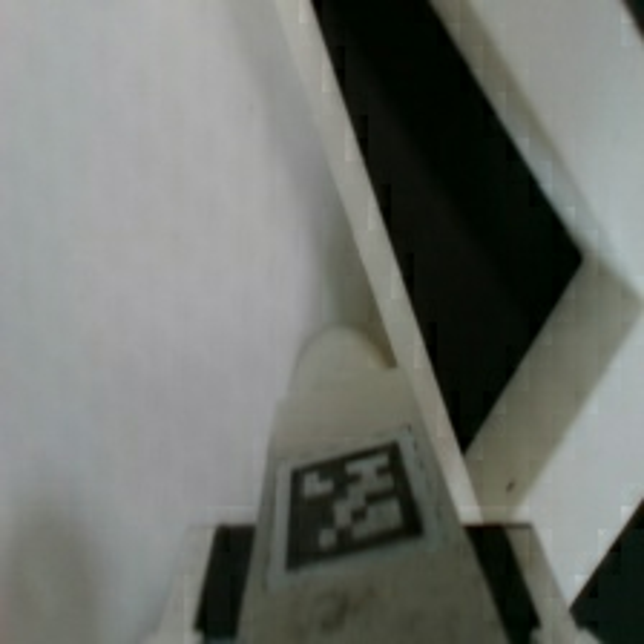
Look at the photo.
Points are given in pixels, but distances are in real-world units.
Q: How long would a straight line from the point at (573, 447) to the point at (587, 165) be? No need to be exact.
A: ~4 cm
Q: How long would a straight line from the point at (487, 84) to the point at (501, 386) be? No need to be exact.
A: ~5 cm
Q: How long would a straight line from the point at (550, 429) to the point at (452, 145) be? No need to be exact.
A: ~5 cm
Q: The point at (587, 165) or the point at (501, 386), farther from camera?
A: the point at (501, 386)
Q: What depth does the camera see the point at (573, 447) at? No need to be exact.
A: ~11 cm
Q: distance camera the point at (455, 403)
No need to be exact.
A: ~13 cm
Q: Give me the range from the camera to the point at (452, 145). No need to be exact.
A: ~12 cm
